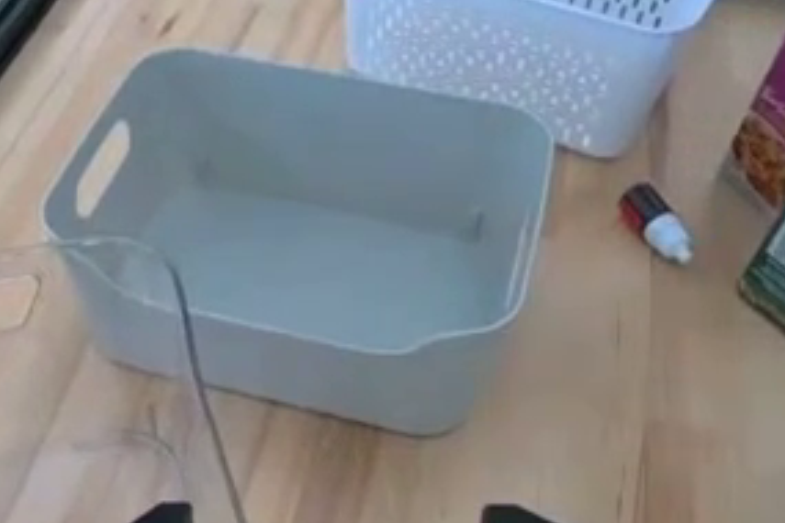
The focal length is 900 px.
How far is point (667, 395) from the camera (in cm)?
40.1
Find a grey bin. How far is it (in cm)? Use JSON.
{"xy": [309, 229], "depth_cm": 45.9}
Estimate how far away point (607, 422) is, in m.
0.392
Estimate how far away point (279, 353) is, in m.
0.363
